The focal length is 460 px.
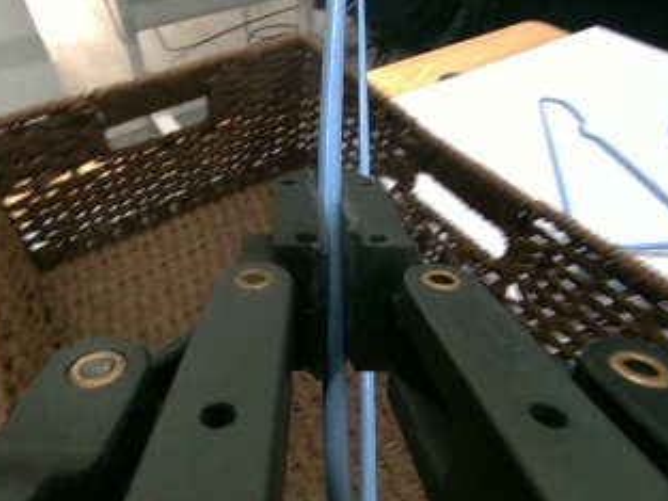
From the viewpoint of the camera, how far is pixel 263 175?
1.396 ft

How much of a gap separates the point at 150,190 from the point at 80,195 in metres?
0.056

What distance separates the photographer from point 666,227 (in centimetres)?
41.5

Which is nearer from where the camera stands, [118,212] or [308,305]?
[308,305]

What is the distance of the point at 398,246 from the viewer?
85 millimetres

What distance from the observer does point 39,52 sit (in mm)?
1376

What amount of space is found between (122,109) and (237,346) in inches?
12.15

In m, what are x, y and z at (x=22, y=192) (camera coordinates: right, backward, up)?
(-0.218, -0.304, 0.040)

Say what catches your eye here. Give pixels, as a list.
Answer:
- wire (336,156)

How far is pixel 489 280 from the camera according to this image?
29.1cm

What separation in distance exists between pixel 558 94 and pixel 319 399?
1.562 ft

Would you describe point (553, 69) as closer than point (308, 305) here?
No

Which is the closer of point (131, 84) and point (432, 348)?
point (432, 348)

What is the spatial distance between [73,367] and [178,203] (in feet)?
1.148

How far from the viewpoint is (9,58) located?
1331mm

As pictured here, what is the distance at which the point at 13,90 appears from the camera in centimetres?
138.4

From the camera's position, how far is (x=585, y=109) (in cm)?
54.4

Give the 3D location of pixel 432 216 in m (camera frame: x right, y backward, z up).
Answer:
(0.065, -0.318, 0.023)
